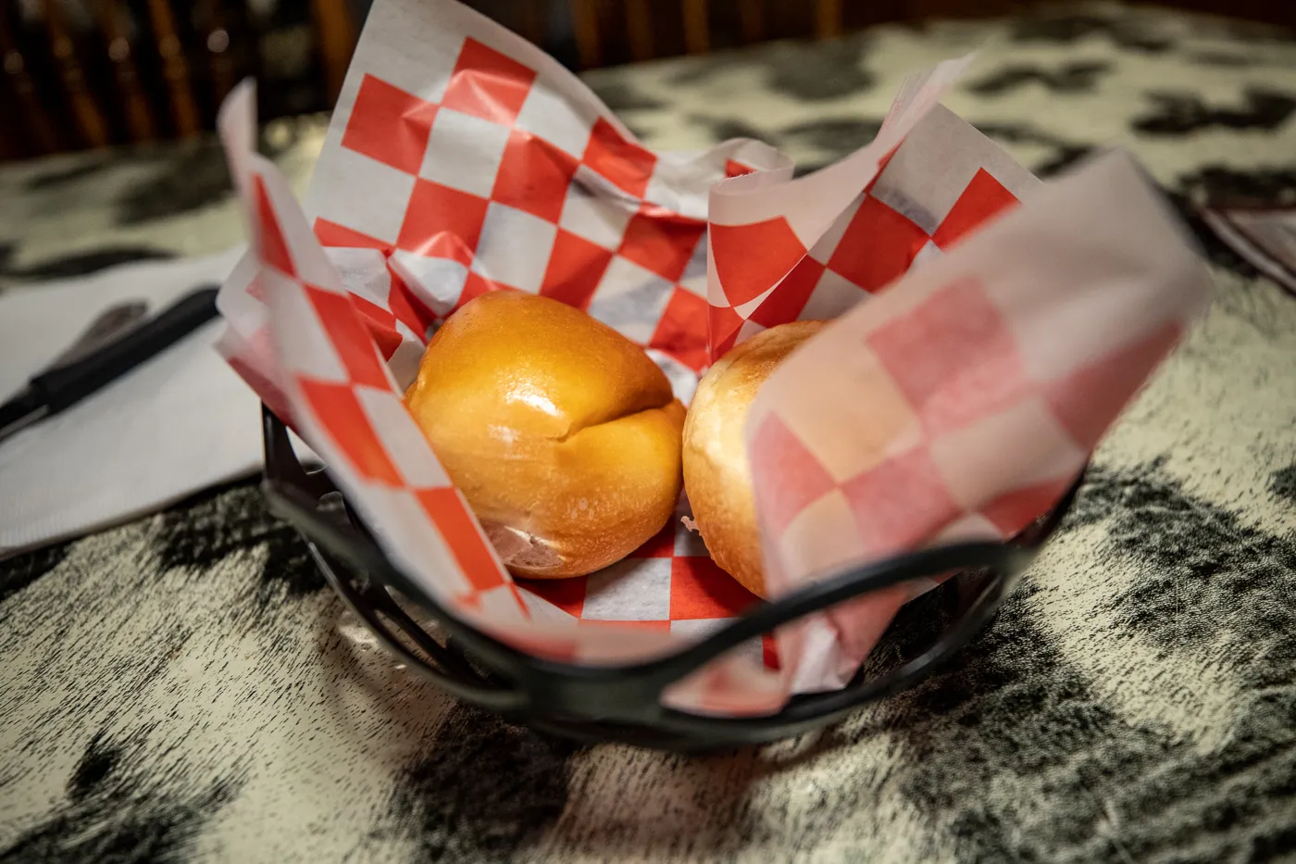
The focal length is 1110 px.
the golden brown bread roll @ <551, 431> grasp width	6.7 centimeters
